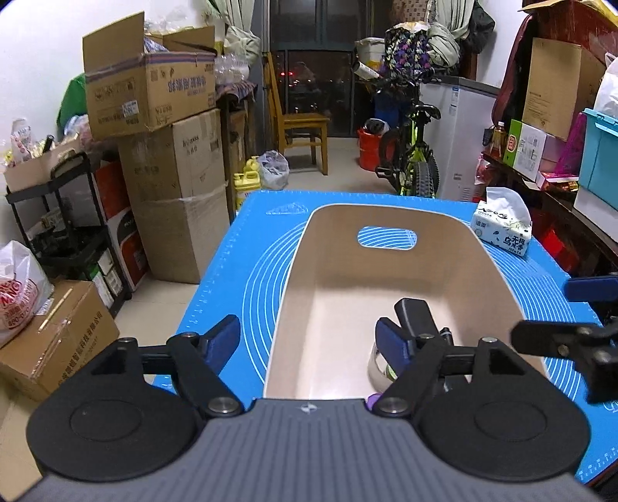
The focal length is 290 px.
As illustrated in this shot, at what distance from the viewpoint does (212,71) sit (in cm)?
90.7

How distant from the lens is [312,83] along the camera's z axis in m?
2.694

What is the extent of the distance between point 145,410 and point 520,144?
1316 mm

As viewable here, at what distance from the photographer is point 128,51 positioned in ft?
1.669

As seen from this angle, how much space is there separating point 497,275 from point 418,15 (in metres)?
2.455

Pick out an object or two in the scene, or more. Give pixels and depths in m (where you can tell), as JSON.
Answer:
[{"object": "beige bin", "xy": [297, 271]}, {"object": "wooden chair", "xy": [301, 127]}, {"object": "blue mat", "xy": [240, 247], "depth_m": 0.475}, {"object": "black remote", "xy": [415, 314], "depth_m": 0.285}, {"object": "tissue pack", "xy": [503, 227], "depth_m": 0.460}, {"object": "bicycle", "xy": [413, 155]}]

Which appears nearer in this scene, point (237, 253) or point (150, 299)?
point (237, 253)

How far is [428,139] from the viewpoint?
1.577 metres

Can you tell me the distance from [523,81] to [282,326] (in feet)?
4.613

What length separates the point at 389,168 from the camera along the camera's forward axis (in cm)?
110.4

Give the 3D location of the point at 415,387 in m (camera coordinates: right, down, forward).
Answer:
(0.027, 0.035, 0.066)

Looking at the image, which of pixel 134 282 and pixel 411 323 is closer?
pixel 411 323

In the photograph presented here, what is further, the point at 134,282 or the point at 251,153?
the point at 251,153

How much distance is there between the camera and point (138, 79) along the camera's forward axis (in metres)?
0.560

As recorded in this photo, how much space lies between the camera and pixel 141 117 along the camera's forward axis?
62.5cm

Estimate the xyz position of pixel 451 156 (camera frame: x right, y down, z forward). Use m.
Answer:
(0.754, -0.510, 1.347)

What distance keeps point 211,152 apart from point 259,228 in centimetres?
65.1

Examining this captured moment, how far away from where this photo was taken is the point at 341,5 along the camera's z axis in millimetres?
2161
